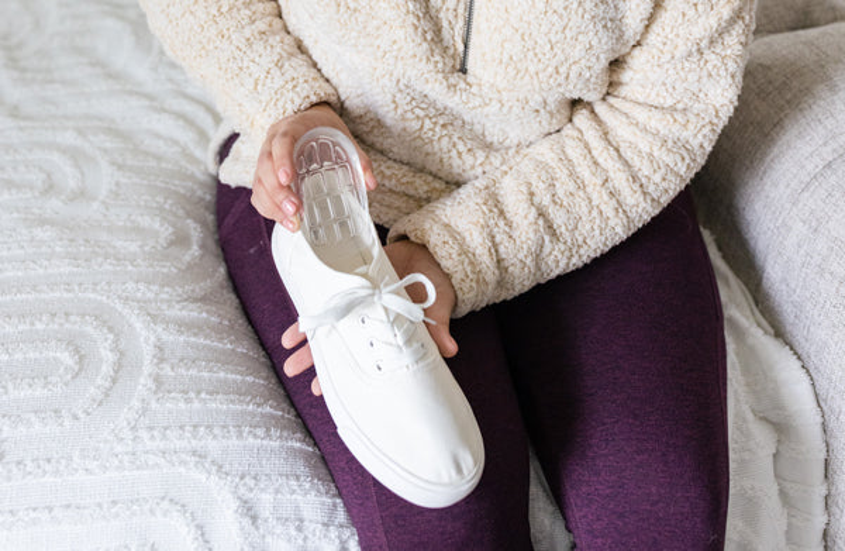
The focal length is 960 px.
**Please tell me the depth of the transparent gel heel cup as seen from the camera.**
roughly 708 mm

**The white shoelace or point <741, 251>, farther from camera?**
point <741, 251>

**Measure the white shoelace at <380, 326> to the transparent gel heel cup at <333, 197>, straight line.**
roughly 110 mm

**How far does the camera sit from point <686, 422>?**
roughly 700 mm

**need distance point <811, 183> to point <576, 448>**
roughly 300 mm

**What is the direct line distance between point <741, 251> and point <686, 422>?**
roughly 233 mm

